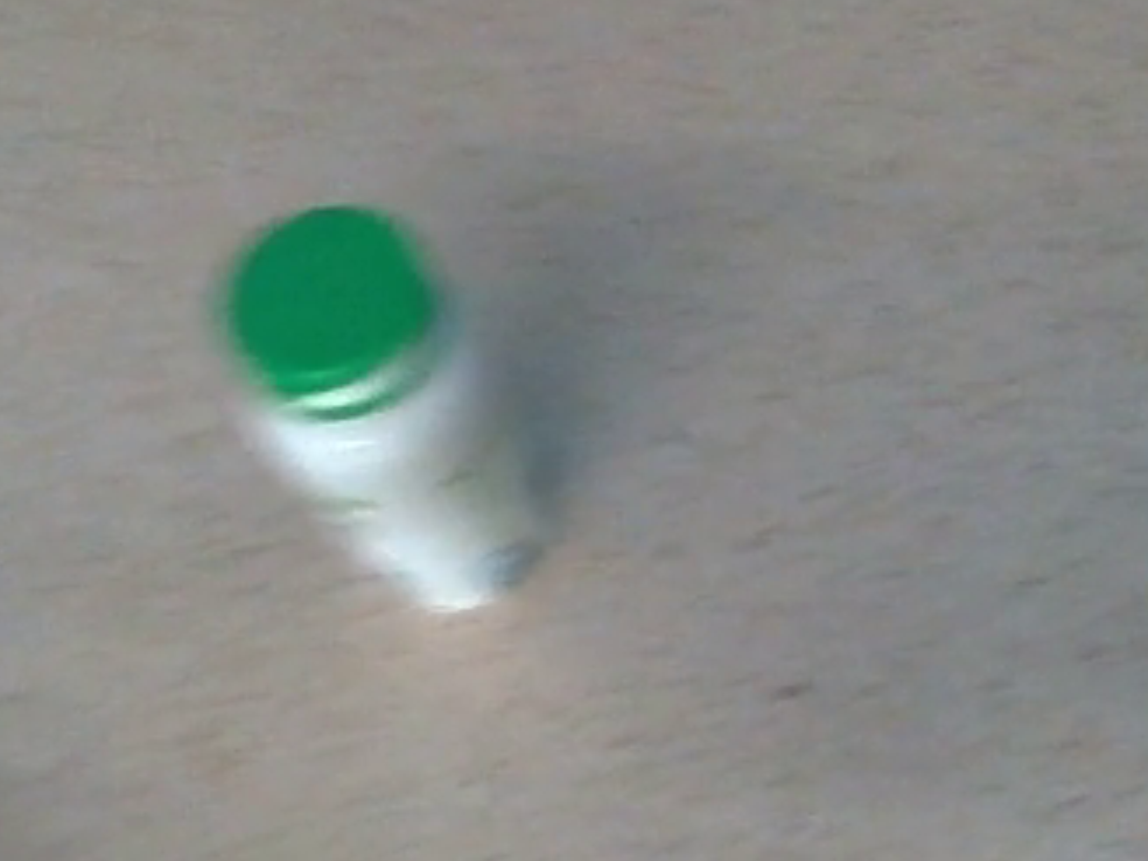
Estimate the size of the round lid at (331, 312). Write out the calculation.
Physical span ≈ 3.7 cm
Opposite edges: (241, 354), (425, 270)
Apparent span = sqrt((425 - 241)^2 + (354 - 270)^2) = 202 px
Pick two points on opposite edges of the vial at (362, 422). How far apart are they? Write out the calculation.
Physical span ≈ 4.6 cm
Opposite edges: (278, 467), (482, 359)
Apparent span = sqrt((482 - 278)^2 + (467 - 359)^2) = 231 px
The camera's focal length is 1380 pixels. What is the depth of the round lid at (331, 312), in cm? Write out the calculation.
Depth = focal length * physical span / apparent span = 1380 * 3.7 / 202 = 25.3 cm
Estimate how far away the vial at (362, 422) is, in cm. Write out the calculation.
Depth = focal length * physical span / apparent span = 1380 * 4.6 / 231 = 27.5 cm
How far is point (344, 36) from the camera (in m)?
0.43
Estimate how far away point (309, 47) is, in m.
0.43
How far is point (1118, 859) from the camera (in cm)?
29.2
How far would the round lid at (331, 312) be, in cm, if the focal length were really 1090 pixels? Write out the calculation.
Depth = focal length * physical span / apparent span = 1090 * 3.7 / 202 = 20.0 cm
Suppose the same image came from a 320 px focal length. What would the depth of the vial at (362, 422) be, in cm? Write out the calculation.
Depth = focal length * physical span / apparent span = 320 * 4.6 / 231 = 6.4 cm
